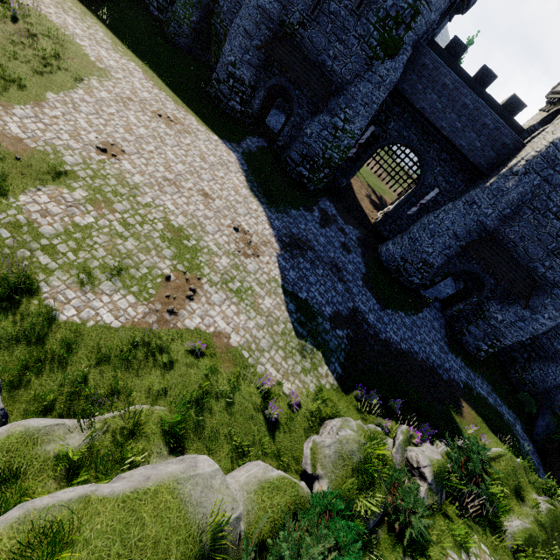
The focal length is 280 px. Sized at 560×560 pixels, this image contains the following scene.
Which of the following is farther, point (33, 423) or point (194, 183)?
point (194, 183)

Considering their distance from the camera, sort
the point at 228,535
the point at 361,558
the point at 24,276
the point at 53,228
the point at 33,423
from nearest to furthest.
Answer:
the point at 228,535
the point at 33,423
the point at 361,558
the point at 24,276
the point at 53,228

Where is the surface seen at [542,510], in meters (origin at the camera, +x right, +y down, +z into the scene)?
(11.09, 9.73, 11.81)

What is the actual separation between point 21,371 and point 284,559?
303 inches

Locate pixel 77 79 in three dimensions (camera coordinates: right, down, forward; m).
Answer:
(-10.48, -10.39, 14.48)

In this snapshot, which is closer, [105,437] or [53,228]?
[105,437]

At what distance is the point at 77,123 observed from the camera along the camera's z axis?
1284 centimetres

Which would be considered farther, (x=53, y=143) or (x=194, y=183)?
(x=194, y=183)

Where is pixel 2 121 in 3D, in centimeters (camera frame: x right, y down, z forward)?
(-1077, -616, 1086)

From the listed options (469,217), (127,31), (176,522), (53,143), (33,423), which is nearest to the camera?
(176,522)

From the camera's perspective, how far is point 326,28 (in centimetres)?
1773

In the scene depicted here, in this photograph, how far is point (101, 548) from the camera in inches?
159

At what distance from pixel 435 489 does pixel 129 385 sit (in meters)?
10.8

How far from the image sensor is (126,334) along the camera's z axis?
9078 millimetres

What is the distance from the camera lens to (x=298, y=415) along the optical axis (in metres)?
10.3

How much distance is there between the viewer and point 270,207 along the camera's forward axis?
18031 millimetres

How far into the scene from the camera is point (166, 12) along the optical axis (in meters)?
24.7

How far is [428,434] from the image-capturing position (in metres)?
13.4

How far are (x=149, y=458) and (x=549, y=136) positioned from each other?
25.2 m

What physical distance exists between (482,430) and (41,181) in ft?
84.8

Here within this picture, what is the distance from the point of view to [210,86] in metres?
22.2

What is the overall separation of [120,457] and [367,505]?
6668mm

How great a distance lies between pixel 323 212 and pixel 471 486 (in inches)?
701
